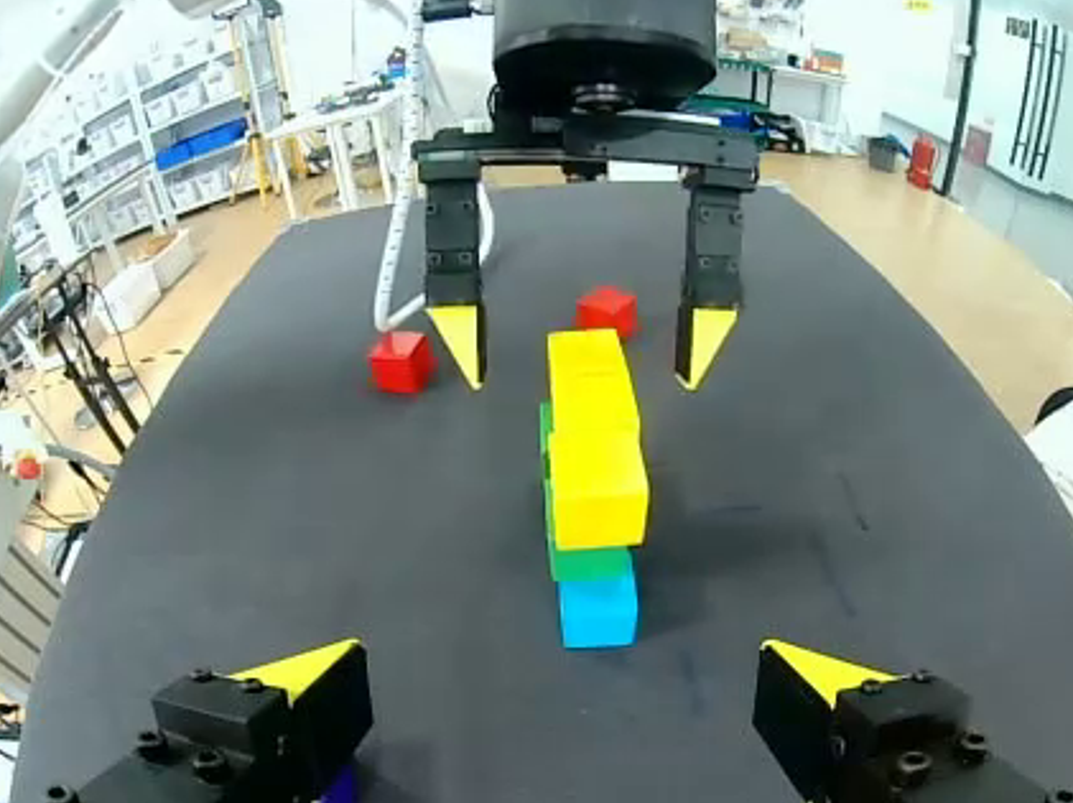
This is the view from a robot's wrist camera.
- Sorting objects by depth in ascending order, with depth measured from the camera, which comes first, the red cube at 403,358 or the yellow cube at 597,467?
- The yellow cube
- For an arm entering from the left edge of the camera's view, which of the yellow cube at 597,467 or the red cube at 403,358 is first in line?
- The red cube
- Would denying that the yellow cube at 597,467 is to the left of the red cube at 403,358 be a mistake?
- No
